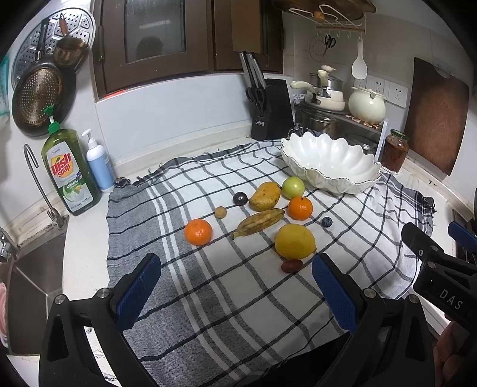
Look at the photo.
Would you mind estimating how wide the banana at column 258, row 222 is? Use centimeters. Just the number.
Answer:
3
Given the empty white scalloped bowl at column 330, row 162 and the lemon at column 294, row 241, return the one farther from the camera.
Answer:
empty white scalloped bowl
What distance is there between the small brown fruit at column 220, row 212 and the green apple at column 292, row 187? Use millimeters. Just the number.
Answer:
153
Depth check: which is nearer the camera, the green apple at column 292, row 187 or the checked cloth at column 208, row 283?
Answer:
checked cloth
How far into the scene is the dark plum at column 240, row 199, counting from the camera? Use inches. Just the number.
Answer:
14
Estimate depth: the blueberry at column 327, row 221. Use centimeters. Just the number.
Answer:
31
